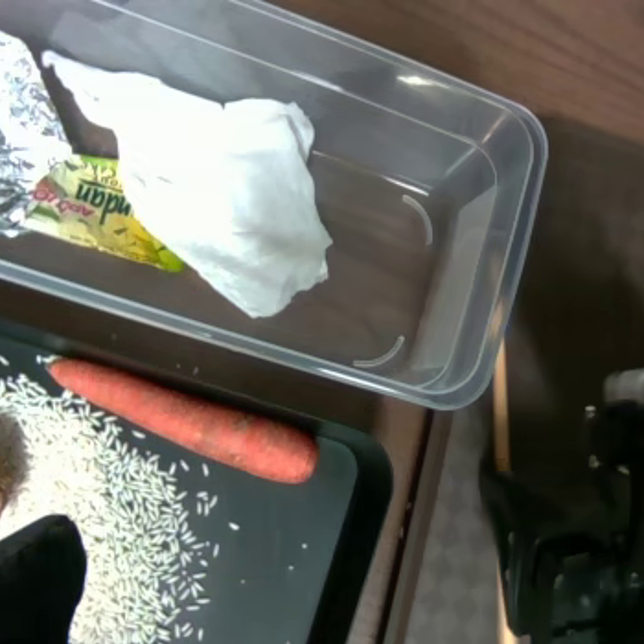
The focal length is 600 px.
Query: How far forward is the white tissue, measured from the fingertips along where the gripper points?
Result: 22.3 cm.
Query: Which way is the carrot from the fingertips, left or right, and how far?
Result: 6.8 cm left.
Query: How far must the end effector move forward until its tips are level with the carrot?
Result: 16.2 cm.
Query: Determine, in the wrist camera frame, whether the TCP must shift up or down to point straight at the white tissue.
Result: Up.
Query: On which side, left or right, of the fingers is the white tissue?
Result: Left.
